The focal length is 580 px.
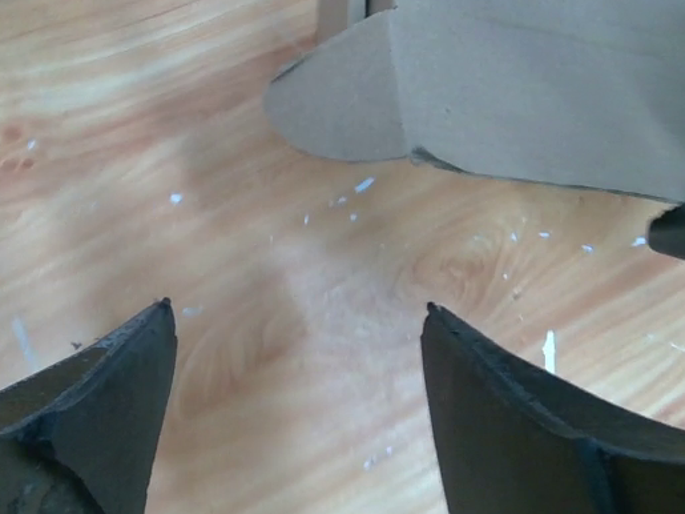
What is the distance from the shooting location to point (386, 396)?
0.218 meters

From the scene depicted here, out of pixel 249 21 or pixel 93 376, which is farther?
pixel 249 21

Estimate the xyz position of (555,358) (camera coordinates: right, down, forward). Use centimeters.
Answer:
(8.6, 4.1, 23.9)

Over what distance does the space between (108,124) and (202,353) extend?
0.087 meters

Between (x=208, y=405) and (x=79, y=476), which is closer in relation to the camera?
(x=79, y=476)

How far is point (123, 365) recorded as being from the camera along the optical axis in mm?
100

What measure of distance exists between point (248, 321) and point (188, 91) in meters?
0.085

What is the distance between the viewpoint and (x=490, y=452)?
0.098 meters

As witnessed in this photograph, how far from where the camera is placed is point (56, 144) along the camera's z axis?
0.189 metres

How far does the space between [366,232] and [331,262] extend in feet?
0.059

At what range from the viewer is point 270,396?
0.674ft

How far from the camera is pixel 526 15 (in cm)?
16.1

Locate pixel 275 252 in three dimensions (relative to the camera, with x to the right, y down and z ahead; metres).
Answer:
(-0.025, -0.002, 0.209)

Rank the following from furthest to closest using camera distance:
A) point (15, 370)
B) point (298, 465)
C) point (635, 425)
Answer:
1. point (298, 465)
2. point (15, 370)
3. point (635, 425)

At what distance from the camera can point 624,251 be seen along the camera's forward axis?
0.252m

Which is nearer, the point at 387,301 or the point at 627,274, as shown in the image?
the point at 387,301

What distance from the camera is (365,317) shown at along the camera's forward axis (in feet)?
0.713

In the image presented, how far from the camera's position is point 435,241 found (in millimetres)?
227

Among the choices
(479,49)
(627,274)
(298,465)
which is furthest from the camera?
(627,274)

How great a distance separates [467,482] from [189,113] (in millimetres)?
153

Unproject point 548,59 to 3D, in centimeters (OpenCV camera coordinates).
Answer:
(5.5, -5.3, 15.7)

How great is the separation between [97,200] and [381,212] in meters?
0.103

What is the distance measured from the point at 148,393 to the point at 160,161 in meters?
0.105
